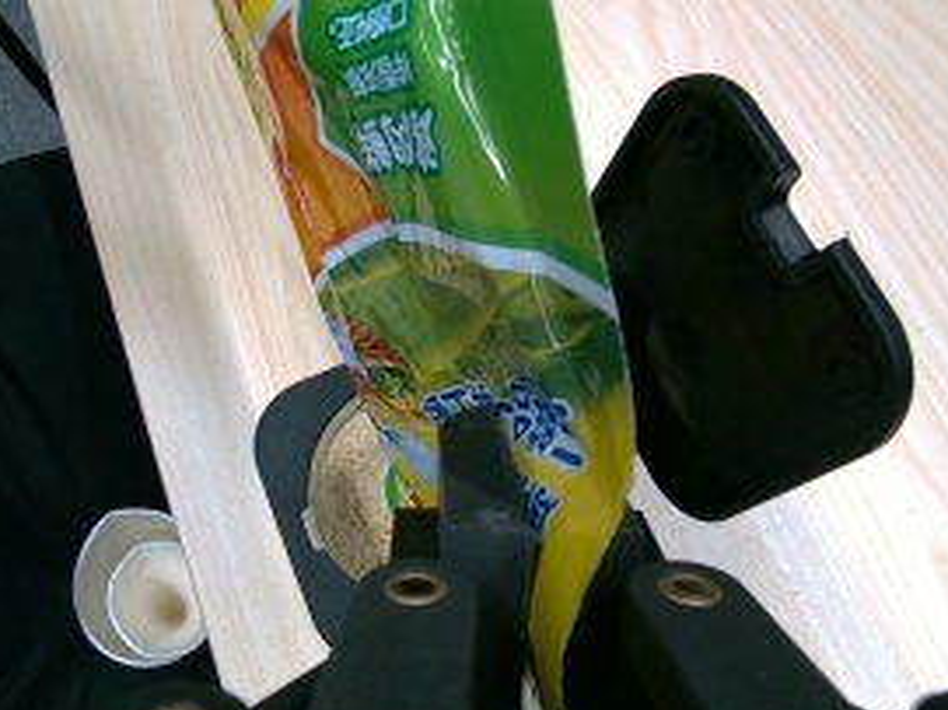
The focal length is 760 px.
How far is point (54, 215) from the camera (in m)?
0.400
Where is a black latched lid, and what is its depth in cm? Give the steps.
Pixel: (771, 361)
Opposite edges: (637, 123), (814, 477)
Size in pixels = sqrt((814 - 637)^2 + (477 - 123)^2) = 396 px
Real size: about 7.2 cm
Distance from the camera = focal length * real size / size in pixels = 760 * 7.2 / 396 = 13.8 cm
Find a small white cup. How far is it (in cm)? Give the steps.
Pixel: (138, 606)
Opposite edges: (110, 517), (156, 667)
Size in pixels = sqrt((156 - 110)^2 + (667 - 517)^2) = 157 px
Real size: about 8.1 cm
Distance from the camera = focal length * real size / size in pixels = 760 * 8.1 / 157 = 39.2 cm
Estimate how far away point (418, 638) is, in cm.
6.5
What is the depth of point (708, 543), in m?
0.262
